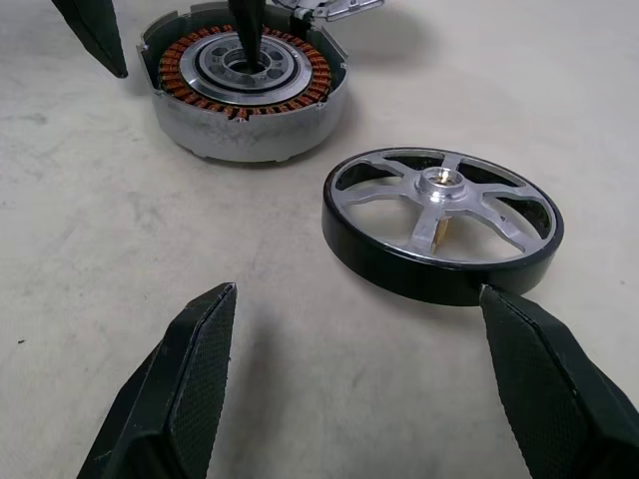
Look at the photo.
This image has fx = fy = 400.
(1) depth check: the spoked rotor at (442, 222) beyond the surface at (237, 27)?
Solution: No.
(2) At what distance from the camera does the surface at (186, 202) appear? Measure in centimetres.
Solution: The camera is 15.2 cm from the surface at (186, 202).
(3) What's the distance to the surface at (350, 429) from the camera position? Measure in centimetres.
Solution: The camera is 10.9 cm from the surface at (350, 429).
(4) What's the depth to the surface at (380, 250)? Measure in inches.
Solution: About 4.6 in.
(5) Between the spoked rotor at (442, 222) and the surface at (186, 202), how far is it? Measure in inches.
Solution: It's about 3.7 in.
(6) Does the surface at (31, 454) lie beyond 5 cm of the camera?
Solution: Yes.
